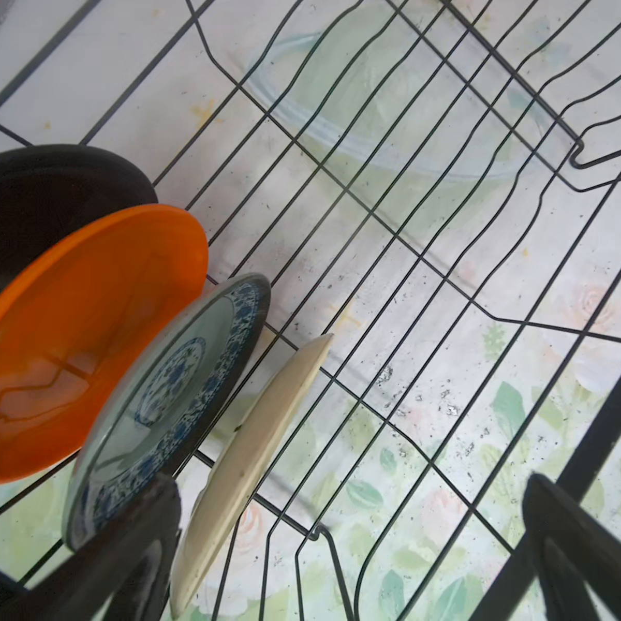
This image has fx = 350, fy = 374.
Find: distance between gripper tips and the cream plate at pixel [256, 451]. Answer in centimeters. 6.2 centimetres
Figure out whether the teal-patterned plate at pixel [176, 392] lies left or right of the hand. Left
The teal-patterned plate at pixel [176, 392] — how far ahead of the fingertips along the approach axis in centimeters? 10.0 centimetres
